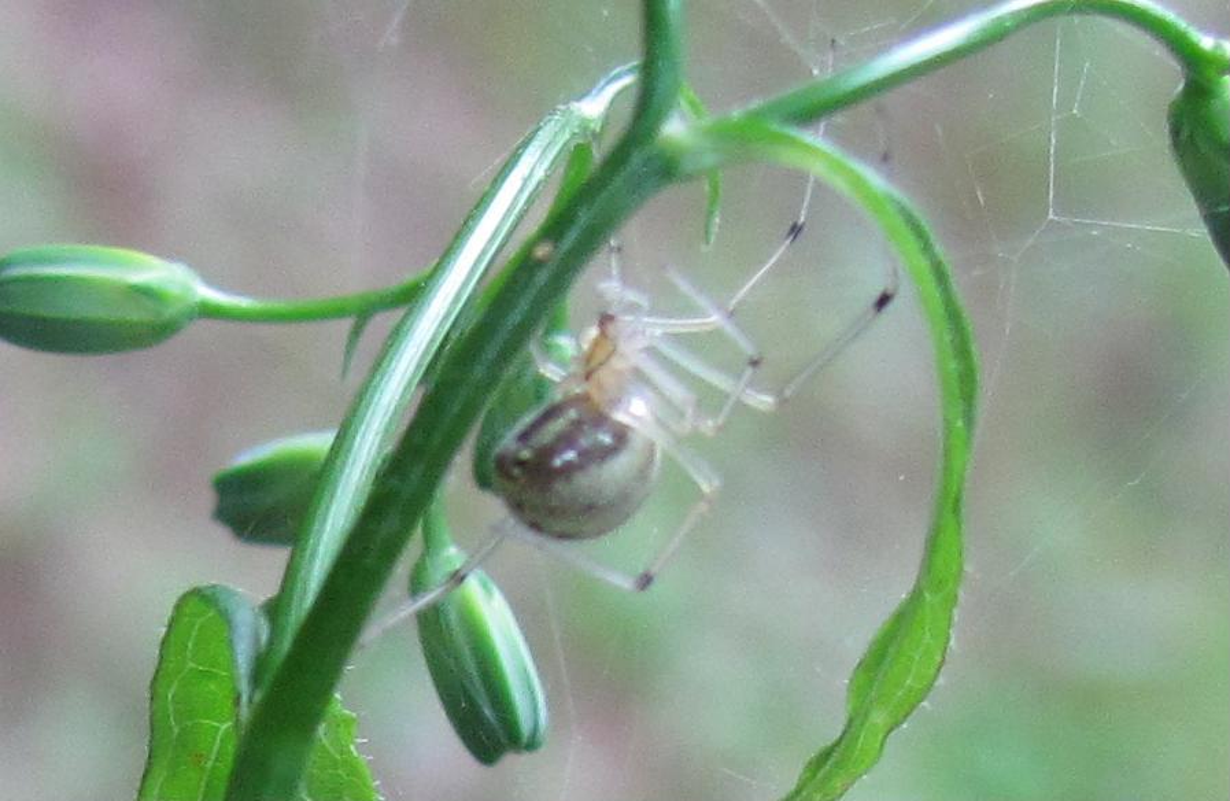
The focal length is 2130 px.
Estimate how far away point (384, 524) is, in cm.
3.4
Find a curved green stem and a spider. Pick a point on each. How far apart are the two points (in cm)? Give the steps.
Curved green stem: at (310, 305), depth ≈ 4.6 cm
Spider: at (632, 423), depth ≈ 5.1 cm
Gap across the image ≈ 0.7 cm
Depth gap = 5.1 − 4.6 = 0.5 cm
Distance = √(gap across the image² + depth gap²) = √(0.7² + 0.5²) = 0.9 cm
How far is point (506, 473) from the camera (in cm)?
4.5
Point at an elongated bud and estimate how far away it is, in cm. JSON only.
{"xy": [476, 654], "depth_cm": 4.7}
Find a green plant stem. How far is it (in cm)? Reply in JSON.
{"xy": [418, 355], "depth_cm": 3.9}
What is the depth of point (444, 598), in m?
0.05
